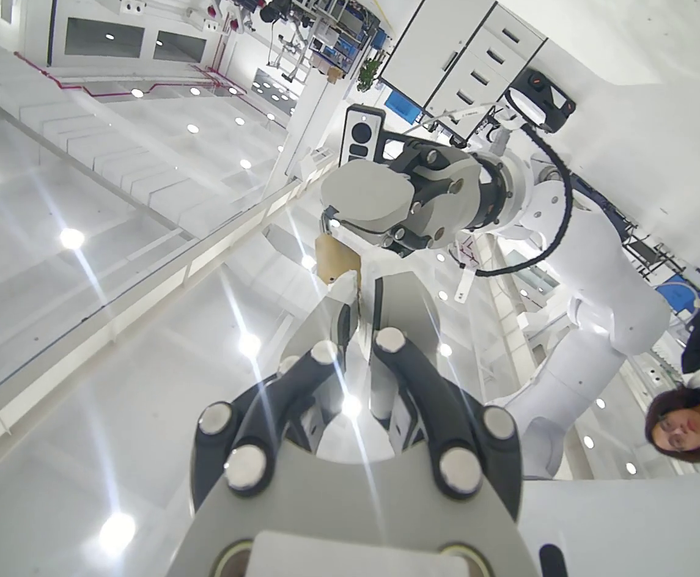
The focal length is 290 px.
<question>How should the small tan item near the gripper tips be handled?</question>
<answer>Grip it gently and keep it steady, so it isn't crushed or knocked by the other robot arm.</answer>
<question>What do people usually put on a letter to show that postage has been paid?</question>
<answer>A stamp</answer>
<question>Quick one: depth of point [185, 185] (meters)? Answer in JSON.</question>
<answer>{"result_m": 3.72}</answer>
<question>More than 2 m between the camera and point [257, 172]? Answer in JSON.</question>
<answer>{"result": true}</answer>
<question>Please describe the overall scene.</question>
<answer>A grey and black gripper points into a bright, white indoor space, with another robot arm and gripper close to its fingertips. The view is tilted, showing ceiling lights, white cabinets and some cluttered equipment. Part of a person with dark hair is visible at the right edge.</answer>
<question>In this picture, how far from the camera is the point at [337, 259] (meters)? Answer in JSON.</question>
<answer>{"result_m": 0.17}</answer>
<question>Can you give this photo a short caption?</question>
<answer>Robot grippers in a bright workspace</answer>
